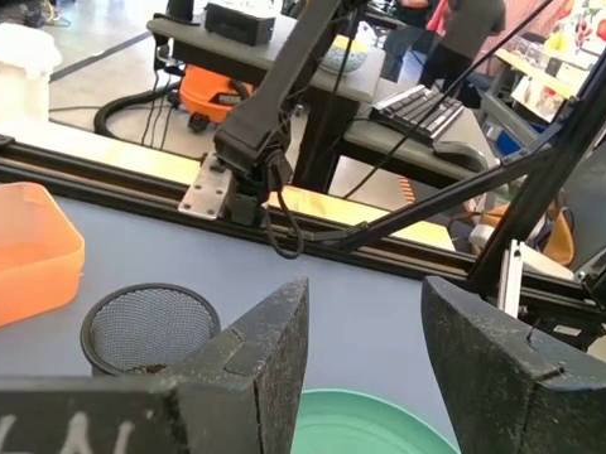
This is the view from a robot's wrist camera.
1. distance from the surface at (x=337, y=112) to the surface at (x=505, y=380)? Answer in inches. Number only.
29.6
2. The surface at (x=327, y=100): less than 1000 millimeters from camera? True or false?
true
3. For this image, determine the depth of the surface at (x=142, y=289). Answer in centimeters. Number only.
31.7
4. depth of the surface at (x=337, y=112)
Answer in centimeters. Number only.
77.4
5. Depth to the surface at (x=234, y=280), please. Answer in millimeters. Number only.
490
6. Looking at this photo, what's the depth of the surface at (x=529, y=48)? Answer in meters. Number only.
2.487
